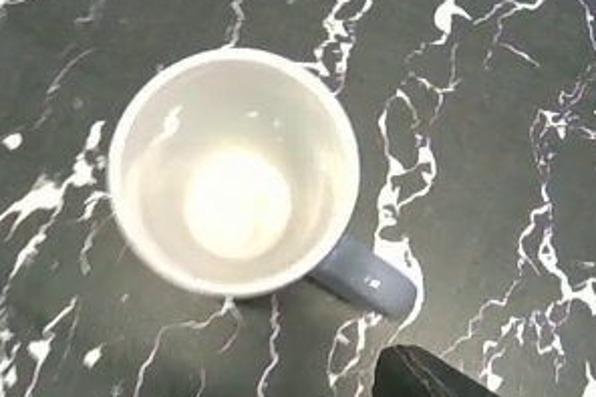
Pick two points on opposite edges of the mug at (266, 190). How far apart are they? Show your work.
Physical size ≈ 6.6 cm
Edges: (254, 294), (283, 56)
Size in pixels = √((283 − 254)² + (294 − 56)²) = 240 px
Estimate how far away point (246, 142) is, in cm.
25.4
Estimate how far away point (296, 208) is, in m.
0.24
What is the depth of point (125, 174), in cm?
22.0
